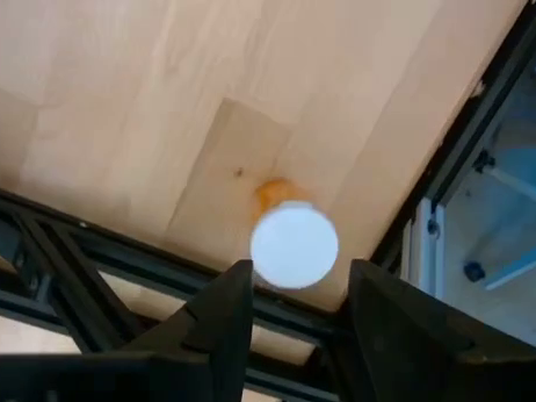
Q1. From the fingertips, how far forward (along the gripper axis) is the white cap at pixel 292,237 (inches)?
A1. 3.1 inches.

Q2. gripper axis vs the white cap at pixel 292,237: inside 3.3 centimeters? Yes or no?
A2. Yes.

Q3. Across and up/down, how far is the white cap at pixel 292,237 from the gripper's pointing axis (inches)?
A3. Right 0.2 inches / down 0.9 inches.

